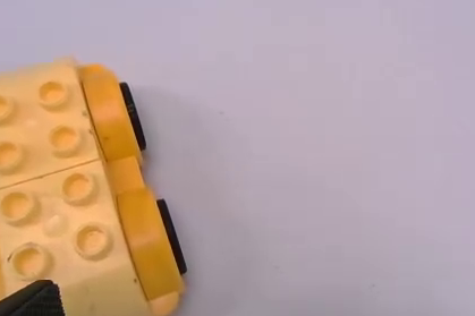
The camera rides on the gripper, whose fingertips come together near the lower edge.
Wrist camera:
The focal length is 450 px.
Prompt: Is the robot's tool lined up with the toy car near (145, 230), allowing 2 centimeters of error?
A) No
B) Yes
Response: A

